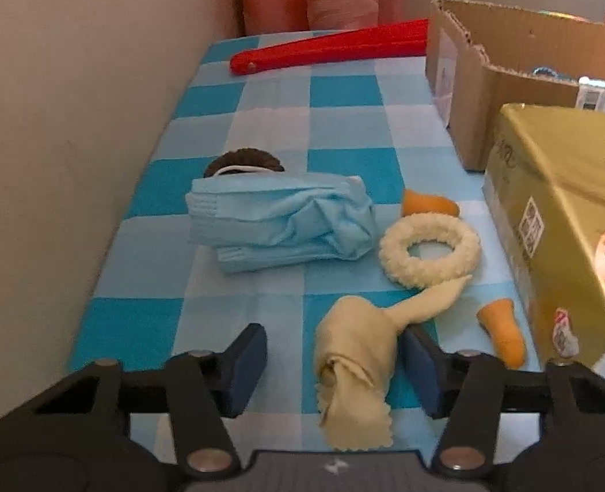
Q: I want to know how far the spot at pixel (x=57, y=79) is from the camera. Use cm.
A: about 16.9 centimeters
Q: Find the distance between the spot at pixel (x=264, y=439) and the camera. Use cm.
A: about 14.6 centimeters
Q: What depth would a depth sensor at the camera report for the spot at pixel (x=592, y=358)? Use cm.
A: about 10.7 centimeters
Q: What depth would a depth sensor at the camera report for the spot at pixel (x=461, y=110)? Use cm.
A: about 23.8 centimeters
Q: Estimate, in the real 3D scene, the distance from the spot at pixel (x=490, y=229) to the spot at pixel (x=86, y=287). Use cm.
A: about 21.1 centimeters
